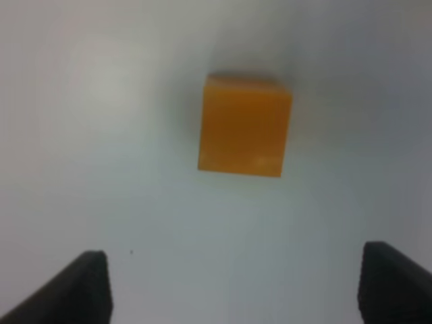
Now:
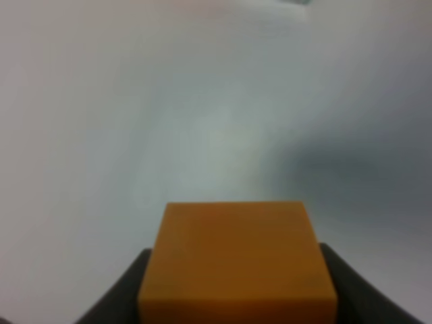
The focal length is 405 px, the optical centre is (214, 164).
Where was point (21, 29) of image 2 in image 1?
out of view
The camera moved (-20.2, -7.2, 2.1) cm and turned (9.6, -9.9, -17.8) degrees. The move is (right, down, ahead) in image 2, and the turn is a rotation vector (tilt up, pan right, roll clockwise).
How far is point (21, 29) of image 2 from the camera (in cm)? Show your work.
Same point in image 1: out of view, so can't triangulate
Depth by eye ≈ 28.0 cm
